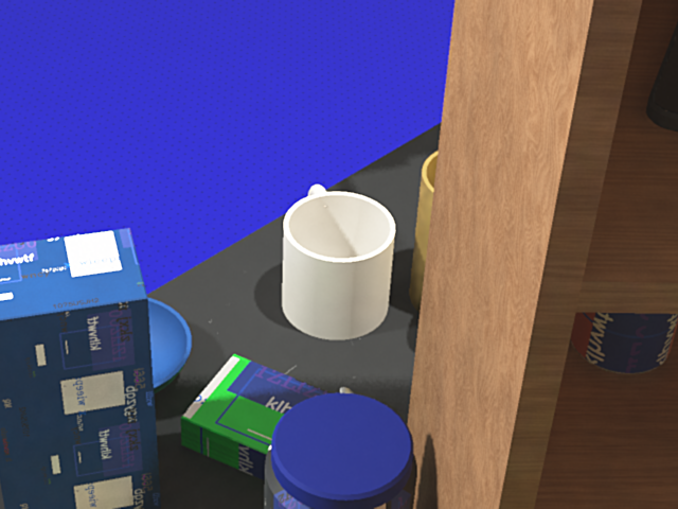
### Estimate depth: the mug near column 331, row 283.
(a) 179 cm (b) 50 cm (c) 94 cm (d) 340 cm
(c)

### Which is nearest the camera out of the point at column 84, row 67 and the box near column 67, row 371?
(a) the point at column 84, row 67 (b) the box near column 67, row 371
(b)

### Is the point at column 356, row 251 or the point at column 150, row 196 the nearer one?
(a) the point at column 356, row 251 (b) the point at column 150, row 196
(a)

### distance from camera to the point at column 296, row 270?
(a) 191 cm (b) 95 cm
(b)

